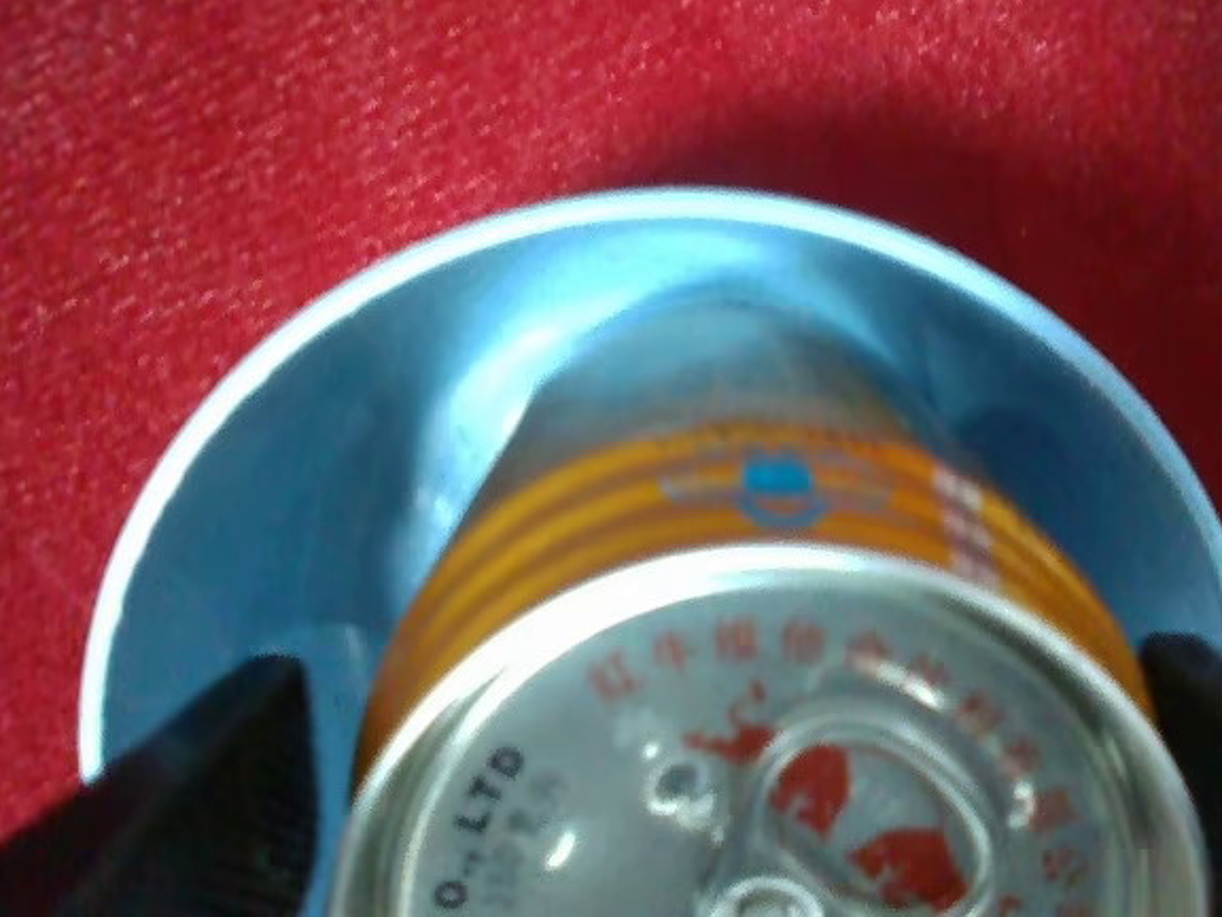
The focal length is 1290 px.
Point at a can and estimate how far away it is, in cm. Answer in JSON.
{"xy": [769, 727], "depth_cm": 8.7}
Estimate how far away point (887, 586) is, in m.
0.08
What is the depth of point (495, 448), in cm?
17.4
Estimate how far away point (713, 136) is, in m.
0.17
